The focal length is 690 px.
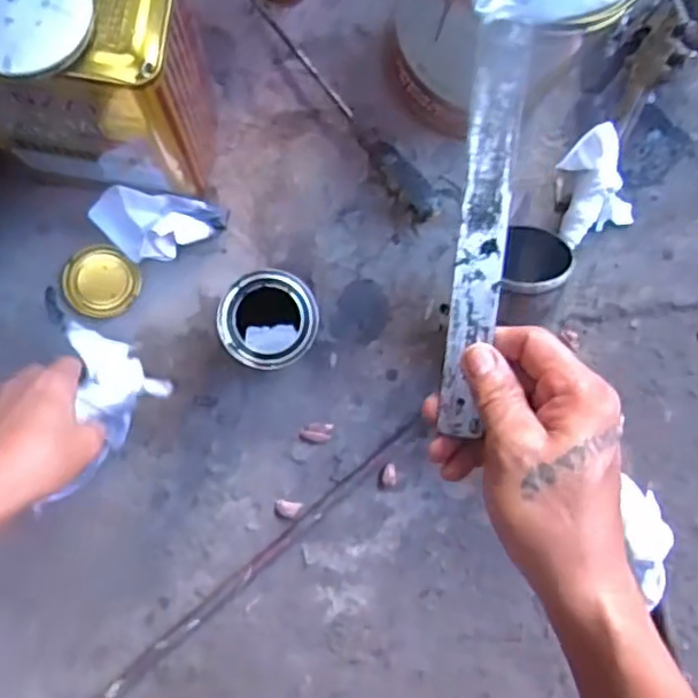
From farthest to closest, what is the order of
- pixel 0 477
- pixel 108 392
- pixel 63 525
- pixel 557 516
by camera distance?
1. pixel 63 525
2. pixel 108 392
3. pixel 0 477
4. pixel 557 516

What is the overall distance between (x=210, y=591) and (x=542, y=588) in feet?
1.286

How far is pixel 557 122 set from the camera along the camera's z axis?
26.17 inches

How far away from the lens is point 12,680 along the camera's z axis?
605 mm

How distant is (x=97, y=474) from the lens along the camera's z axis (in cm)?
60.6

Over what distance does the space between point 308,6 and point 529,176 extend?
10.68 inches

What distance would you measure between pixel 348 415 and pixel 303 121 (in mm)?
281

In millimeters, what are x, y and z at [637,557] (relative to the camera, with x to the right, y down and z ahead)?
(264, 190, 631)

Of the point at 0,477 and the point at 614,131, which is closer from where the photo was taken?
the point at 0,477

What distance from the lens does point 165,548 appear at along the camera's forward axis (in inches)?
24.44

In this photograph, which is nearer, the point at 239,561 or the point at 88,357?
the point at 88,357

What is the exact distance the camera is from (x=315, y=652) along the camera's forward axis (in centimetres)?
63.3

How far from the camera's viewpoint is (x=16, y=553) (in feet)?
1.933

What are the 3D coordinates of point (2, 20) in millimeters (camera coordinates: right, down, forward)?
(-186, -176, 364)

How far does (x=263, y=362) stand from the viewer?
502 millimetres

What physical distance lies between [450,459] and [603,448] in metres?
0.087

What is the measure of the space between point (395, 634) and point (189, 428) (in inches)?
10.63

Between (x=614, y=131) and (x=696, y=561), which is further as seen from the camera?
(x=696, y=561)

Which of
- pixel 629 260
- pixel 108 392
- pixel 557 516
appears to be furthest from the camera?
pixel 629 260

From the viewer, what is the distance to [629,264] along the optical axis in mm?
659

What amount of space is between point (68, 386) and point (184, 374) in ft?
0.459

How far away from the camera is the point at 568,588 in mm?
299

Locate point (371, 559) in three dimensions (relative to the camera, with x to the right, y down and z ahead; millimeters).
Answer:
(21, 196, 642)
